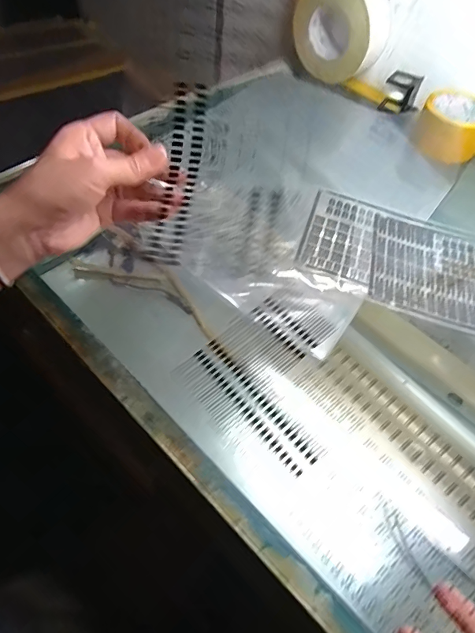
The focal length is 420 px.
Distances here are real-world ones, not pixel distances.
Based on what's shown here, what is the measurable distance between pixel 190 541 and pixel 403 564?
0.319 metres

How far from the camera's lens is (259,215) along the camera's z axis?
30.2 centimetres

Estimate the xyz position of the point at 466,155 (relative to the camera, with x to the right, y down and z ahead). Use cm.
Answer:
(32.0, -22.5, 59.2)

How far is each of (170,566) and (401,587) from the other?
333mm

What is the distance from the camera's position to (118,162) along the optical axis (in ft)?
0.994

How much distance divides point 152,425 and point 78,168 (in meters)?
0.211

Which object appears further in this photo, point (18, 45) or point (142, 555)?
point (18, 45)

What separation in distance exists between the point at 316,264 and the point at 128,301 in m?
0.285

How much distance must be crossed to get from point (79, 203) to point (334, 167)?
1.966 feet

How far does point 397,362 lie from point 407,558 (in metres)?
0.279

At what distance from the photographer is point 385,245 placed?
493 mm

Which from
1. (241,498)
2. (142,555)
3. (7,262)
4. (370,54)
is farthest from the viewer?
(370,54)

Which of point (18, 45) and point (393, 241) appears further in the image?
point (18, 45)

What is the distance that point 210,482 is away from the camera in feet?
1.106

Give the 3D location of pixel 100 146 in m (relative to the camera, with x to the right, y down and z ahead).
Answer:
(-0.103, -0.128, 0.318)

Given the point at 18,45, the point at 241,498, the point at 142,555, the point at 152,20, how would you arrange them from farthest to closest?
the point at 18,45 > the point at 152,20 > the point at 142,555 > the point at 241,498

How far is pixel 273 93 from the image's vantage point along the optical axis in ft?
2.390

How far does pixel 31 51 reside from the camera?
130.6 centimetres

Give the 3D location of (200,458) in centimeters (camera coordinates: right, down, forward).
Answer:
(-3.1, 11.8, 34.9)

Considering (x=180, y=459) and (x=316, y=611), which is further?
(x=180, y=459)

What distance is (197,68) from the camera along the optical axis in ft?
3.809

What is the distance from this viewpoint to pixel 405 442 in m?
0.459

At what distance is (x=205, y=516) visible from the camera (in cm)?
60.7
